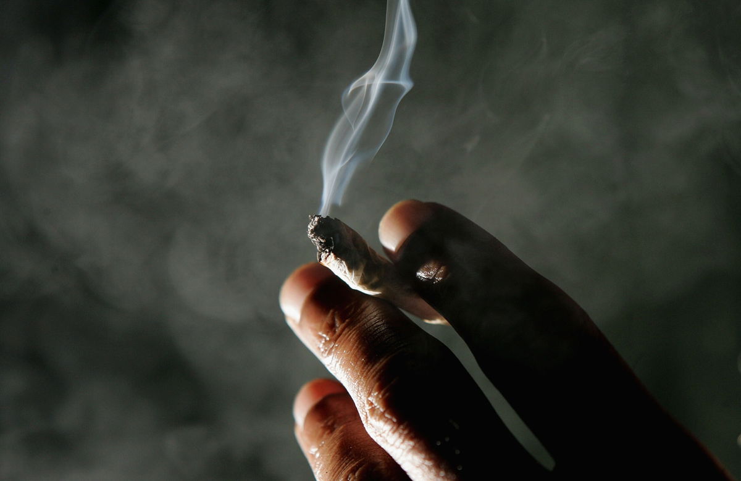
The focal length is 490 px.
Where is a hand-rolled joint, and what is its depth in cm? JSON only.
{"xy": [364, 266], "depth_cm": 9.6}
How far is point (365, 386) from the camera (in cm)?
10.0
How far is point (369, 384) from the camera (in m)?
0.10
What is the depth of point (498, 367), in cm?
10.6
